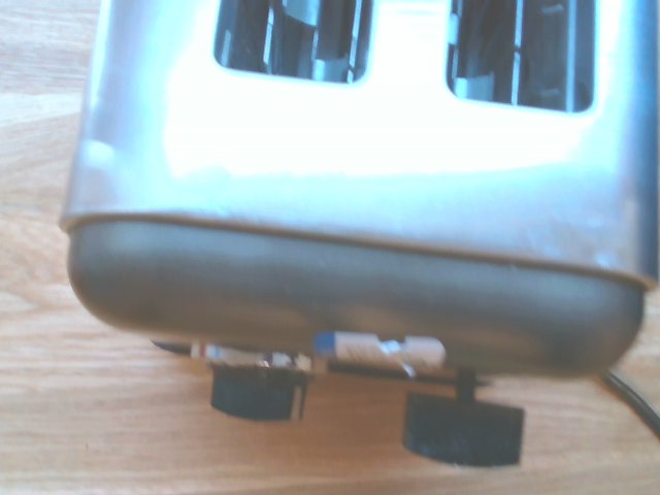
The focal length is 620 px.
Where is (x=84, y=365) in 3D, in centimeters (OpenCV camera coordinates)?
(-12.1, 6.1, 30.9)

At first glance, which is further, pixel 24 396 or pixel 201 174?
pixel 24 396

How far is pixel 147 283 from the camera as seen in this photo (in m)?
0.143

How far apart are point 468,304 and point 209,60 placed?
0.083m

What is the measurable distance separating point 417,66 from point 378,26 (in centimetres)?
1.4

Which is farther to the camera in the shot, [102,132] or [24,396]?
[24,396]

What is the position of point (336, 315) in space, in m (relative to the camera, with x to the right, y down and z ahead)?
(0.001, 0.017, 0.144)

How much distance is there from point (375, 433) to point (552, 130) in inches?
8.07

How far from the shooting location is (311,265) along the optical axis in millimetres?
141

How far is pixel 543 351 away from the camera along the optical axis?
0.476ft

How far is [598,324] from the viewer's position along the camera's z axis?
0.469 feet

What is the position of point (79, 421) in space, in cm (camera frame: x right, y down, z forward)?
(-12.1, 8.7, 30.4)

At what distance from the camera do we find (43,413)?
0.304m

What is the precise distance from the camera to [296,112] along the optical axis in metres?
0.146

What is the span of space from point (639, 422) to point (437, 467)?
0.105 m

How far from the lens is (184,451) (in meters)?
0.304

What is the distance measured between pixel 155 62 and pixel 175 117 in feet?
0.049

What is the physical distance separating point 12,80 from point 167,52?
0.235 m

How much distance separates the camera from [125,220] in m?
0.143

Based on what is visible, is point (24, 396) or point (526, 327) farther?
point (24, 396)

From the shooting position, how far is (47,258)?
319mm
